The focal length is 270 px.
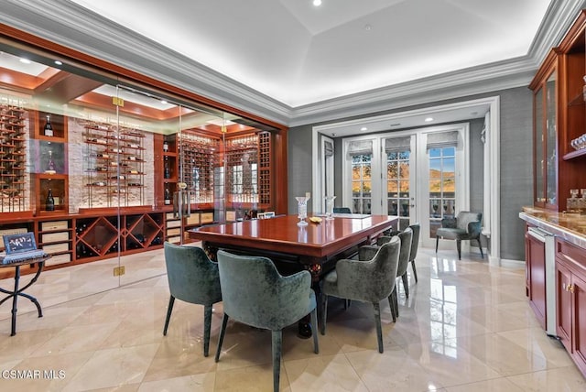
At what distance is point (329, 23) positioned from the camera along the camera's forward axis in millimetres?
3352

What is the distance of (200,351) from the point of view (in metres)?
1.87

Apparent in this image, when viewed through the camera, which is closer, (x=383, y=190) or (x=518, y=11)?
(x=518, y=11)

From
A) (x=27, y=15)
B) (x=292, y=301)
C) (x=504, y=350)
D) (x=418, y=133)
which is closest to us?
(x=292, y=301)

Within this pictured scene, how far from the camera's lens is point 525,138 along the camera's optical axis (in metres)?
3.65

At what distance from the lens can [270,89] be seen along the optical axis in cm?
486

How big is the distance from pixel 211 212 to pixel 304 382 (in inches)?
199

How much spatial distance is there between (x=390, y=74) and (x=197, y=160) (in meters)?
4.16

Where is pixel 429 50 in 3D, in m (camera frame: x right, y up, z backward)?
(1.88, 1.99, -3.66)

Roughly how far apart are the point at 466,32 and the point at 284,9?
2.26 m

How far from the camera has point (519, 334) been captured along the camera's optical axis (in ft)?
6.66

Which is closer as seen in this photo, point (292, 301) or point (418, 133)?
point (292, 301)

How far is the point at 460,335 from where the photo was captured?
2031 millimetres

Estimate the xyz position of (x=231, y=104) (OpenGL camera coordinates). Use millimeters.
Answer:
(-1042, 1536, -4492)

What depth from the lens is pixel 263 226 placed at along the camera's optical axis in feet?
8.41

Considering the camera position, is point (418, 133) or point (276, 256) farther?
point (418, 133)

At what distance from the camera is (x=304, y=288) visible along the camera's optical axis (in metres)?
1.62

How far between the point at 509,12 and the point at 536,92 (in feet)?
3.89

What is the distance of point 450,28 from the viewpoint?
10.7 feet

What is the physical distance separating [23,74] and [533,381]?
20.8ft

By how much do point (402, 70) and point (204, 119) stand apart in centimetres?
352

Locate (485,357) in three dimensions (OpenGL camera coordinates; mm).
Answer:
(1271, -1066, -1757)

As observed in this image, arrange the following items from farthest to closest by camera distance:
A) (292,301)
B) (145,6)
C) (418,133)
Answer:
(418,133) > (145,6) > (292,301)
